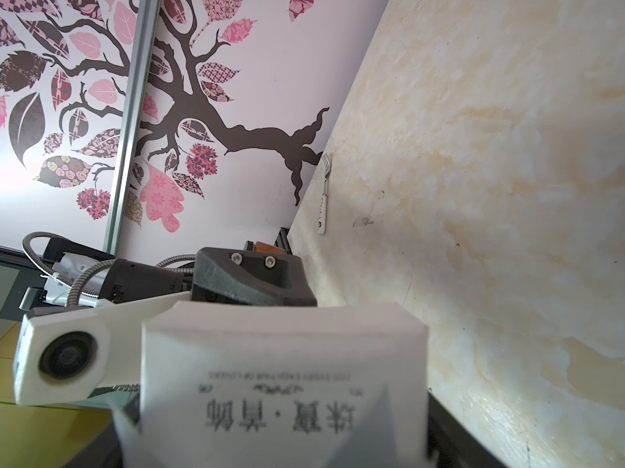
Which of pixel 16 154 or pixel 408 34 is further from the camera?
pixel 16 154

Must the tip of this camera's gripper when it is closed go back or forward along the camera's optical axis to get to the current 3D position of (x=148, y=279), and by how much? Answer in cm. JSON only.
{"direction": "forward", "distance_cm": 10.9}

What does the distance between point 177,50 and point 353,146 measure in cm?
42.3

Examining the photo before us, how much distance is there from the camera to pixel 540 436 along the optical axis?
0.186 metres

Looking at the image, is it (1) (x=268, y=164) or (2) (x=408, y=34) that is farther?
(1) (x=268, y=164)

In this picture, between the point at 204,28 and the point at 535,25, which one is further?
the point at 204,28

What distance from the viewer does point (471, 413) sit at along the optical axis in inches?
8.73

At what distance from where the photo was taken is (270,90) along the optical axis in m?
0.607

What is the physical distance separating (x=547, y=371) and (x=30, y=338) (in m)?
0.289

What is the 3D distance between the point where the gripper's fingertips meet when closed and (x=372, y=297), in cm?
27.1

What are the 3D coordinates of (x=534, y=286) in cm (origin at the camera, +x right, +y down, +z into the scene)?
(15.6, 3.4, 20.8)

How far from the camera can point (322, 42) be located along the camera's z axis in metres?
0.594

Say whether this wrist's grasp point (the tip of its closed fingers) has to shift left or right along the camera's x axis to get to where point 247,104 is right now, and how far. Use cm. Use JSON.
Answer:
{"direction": "left", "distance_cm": 14.9}

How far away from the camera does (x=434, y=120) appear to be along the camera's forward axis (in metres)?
0.341

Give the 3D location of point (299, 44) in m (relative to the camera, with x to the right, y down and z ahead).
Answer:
(-0.032, -0.402, 0.584)

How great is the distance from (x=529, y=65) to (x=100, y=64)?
71.1cm

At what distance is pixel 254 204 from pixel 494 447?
24.62 inches

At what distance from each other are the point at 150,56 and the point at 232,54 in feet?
0.560

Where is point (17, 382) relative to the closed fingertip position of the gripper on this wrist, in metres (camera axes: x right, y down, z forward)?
(-0.117, 0.013, 0.005)

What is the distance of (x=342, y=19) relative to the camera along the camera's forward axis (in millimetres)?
584

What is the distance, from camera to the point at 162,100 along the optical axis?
55.5 centimetres

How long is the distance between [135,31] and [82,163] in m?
0.310

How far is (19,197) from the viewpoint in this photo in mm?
556

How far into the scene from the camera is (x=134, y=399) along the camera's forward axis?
0.070 metres

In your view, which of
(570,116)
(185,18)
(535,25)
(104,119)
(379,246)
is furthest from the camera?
(104,119)

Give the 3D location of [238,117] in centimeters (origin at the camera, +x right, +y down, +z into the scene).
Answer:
(-18.2, -26.6, 61.4)

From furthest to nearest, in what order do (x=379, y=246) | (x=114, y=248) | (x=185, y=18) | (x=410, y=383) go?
(x=114, y=248) → (x=185, y=18) → (x=379, y=246) → (x=410, y=383)
